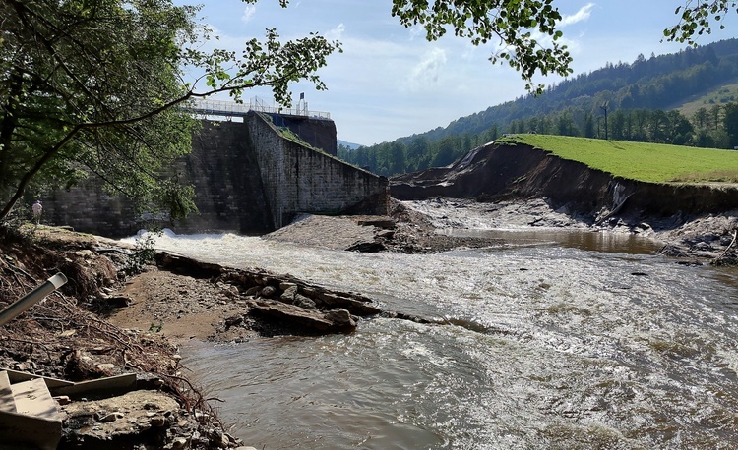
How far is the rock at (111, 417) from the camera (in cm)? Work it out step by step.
Endpoints: (98, 421), (123, 414)
Real span: about 20.6 cm
Span in the image = sqrt((123 - 98)^2 + (421 - 414)^2) = 26 px
Focal length: about 470 px
Distance = focal length * real span / span in the image = 470 * 20.6 / 26 = 372.4 cm
